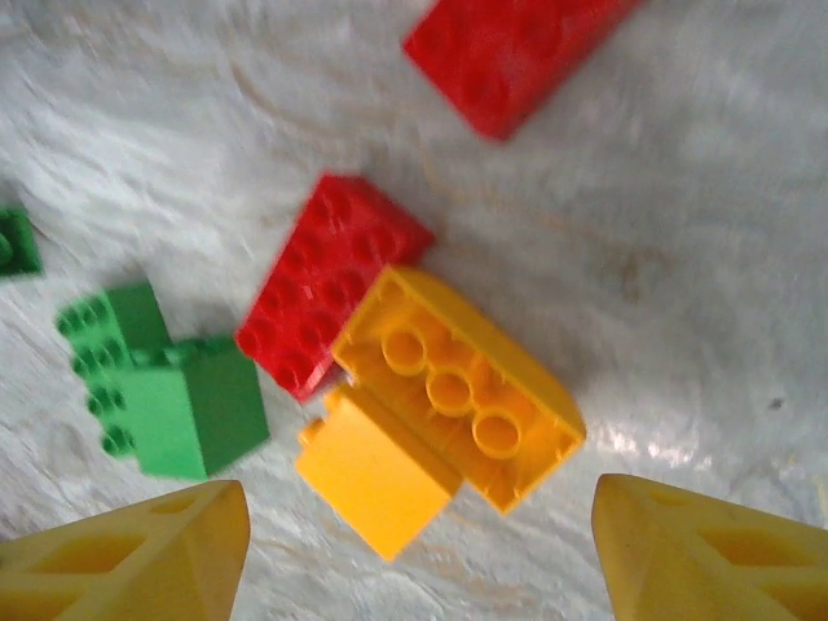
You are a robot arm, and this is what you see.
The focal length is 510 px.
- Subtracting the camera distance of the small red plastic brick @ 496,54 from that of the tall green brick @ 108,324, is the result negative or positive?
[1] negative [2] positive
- [2] positive
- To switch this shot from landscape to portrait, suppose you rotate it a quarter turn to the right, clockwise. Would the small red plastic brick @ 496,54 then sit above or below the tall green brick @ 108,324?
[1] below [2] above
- [1] below
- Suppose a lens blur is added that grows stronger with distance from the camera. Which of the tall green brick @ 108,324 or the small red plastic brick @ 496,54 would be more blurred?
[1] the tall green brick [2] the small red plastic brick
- [1] the tall green brick
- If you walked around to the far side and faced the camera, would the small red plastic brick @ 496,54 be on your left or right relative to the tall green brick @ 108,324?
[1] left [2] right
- [1] left
